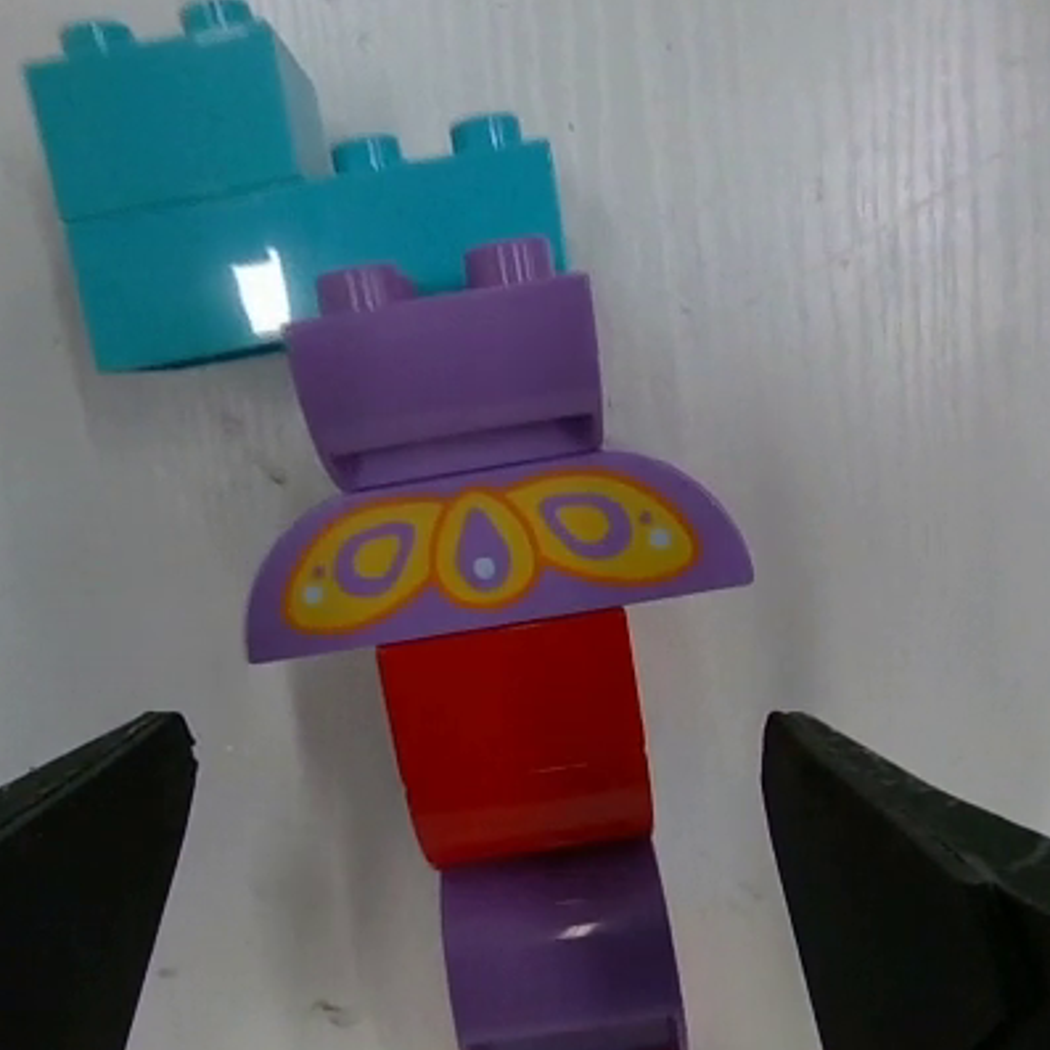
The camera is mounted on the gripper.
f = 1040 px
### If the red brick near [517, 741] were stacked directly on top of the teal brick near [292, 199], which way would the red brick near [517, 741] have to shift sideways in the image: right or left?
left

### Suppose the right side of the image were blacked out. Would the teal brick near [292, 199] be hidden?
no

